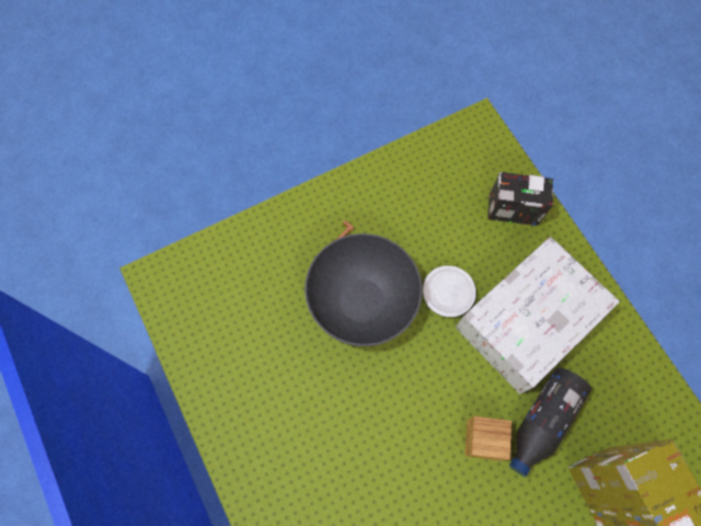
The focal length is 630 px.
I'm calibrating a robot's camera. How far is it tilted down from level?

70 degrees.

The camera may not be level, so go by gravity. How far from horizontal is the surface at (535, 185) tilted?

0 degrees.

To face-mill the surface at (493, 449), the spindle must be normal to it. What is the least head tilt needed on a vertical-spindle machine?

0 degrees.

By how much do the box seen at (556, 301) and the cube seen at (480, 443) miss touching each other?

58 mm.

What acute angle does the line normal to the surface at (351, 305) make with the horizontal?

90 degrees.

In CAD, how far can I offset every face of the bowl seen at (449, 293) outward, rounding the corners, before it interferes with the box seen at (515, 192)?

120 mm.

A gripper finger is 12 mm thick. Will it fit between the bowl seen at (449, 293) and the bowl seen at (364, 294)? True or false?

True.

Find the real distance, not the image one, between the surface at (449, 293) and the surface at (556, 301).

178 mm.

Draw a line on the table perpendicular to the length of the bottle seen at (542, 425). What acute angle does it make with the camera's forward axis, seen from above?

54 degrees.

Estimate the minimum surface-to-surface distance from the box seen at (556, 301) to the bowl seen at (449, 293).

6 mm.

